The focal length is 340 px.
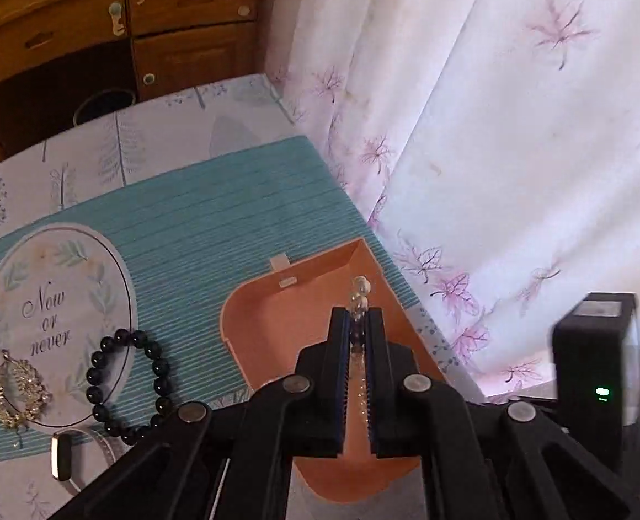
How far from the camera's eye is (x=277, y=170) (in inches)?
14.08

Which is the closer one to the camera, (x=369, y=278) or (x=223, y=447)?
(x=223, y=447)

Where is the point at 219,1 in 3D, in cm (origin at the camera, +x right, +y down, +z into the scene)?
(-26.9, -61.7, 62.7)

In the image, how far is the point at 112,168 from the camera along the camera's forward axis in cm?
32.2

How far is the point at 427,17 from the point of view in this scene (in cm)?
33.9

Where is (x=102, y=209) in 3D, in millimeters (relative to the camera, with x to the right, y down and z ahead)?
(-229, -45, 300)

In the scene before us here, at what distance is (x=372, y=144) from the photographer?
556mm

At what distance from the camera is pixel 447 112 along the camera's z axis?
29.7cm

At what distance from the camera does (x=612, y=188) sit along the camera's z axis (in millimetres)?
218

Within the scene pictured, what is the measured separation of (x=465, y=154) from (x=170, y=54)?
79.5 cm

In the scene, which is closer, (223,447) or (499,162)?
(223,447)

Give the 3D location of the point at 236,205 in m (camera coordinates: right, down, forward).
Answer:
(-0.084, -0.053, 0.330)

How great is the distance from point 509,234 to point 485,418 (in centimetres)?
33.7

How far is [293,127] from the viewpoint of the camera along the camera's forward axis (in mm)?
391

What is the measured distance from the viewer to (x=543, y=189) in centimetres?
27.9

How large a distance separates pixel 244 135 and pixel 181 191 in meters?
0.104

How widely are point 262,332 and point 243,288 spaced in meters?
0.051

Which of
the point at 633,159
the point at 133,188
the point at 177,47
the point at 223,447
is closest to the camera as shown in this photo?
the point at 223,447

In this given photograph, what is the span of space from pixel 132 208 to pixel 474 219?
377 mm

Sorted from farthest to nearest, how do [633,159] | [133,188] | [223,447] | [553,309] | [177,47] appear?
1. [177,47]
2. [133,188]
3. [553,309]
4. [633,159]
5. [223,447]

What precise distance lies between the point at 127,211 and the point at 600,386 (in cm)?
38.2

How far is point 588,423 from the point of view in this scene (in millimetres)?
88

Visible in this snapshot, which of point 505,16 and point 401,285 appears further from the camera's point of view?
point 401,285
